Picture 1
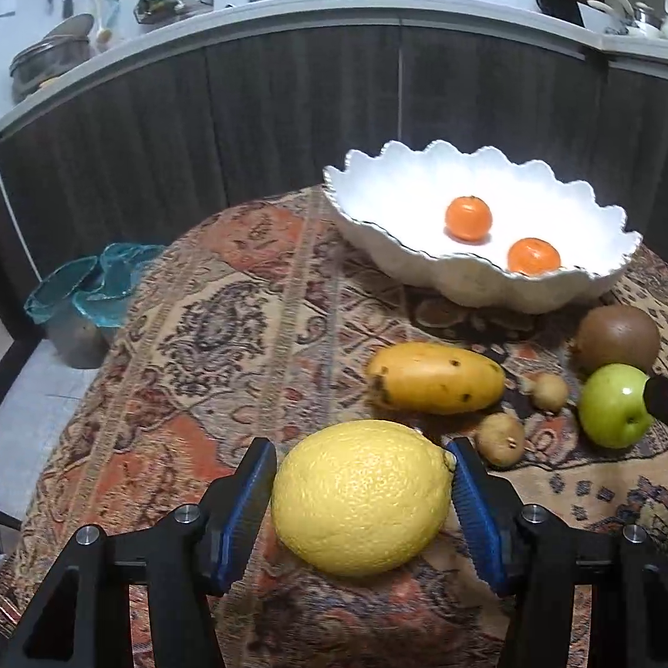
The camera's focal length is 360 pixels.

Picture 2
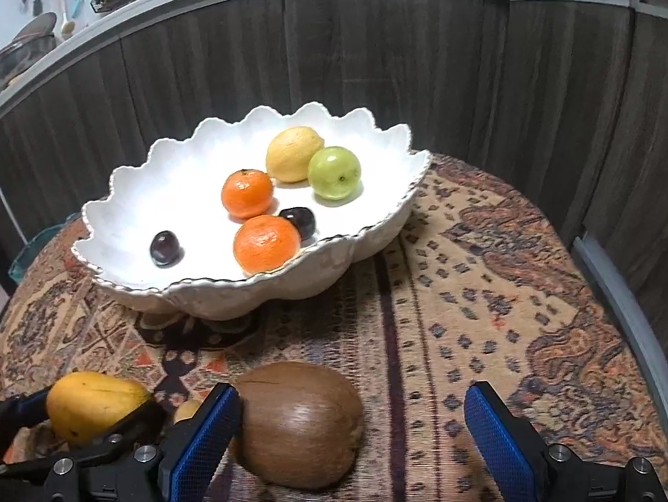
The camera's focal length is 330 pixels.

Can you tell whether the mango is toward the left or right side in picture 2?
left
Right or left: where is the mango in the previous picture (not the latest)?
right
